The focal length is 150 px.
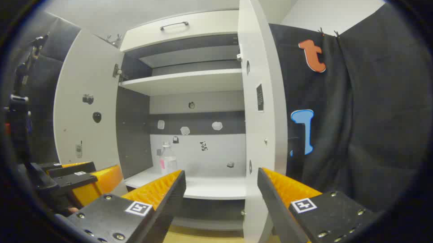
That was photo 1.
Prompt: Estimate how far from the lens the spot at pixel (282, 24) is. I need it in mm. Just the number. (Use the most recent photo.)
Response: 1471

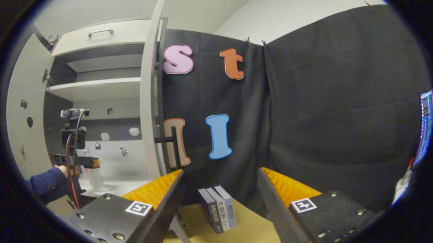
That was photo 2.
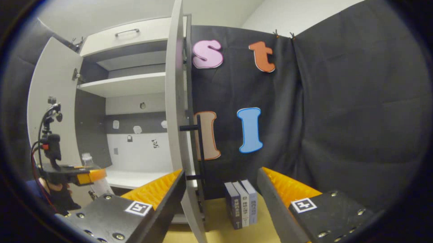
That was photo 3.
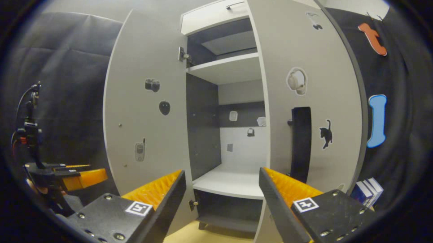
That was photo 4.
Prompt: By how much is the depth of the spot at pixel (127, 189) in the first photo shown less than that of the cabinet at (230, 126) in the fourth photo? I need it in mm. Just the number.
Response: 257

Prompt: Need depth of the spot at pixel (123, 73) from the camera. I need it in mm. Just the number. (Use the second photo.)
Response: 586

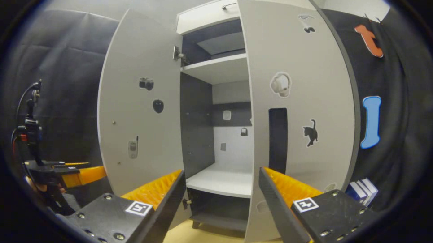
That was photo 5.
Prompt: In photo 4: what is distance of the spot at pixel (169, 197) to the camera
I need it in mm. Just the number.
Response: 97

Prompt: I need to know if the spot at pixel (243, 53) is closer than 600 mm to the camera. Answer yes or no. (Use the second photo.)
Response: no

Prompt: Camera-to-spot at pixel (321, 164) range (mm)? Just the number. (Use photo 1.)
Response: 676

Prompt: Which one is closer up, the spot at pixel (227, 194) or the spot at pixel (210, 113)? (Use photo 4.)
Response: spot at pixel (227, 194)

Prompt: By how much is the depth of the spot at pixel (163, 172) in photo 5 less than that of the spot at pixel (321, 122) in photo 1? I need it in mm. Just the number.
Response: 310

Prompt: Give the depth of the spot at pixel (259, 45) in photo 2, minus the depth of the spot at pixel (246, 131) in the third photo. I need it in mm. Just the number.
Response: 196

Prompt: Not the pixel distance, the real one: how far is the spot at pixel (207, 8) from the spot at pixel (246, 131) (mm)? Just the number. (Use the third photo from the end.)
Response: 1845

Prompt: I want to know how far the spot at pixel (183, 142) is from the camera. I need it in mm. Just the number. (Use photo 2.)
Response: 763

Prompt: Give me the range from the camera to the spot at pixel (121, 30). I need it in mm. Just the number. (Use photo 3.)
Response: 387

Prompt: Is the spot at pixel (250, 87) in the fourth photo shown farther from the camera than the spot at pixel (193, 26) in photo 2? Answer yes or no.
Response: no

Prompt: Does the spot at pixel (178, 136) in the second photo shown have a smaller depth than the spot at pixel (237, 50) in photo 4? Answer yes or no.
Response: no

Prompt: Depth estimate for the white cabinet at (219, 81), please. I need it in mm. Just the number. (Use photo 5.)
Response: 641

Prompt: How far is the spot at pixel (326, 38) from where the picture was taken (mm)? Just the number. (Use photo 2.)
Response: 533

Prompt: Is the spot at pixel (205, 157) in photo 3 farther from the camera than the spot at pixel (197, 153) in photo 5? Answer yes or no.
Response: yes

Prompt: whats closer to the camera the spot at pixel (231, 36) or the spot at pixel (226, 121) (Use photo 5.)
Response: spot at pixel (231, 36)

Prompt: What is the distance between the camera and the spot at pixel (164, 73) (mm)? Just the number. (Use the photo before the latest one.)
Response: 342

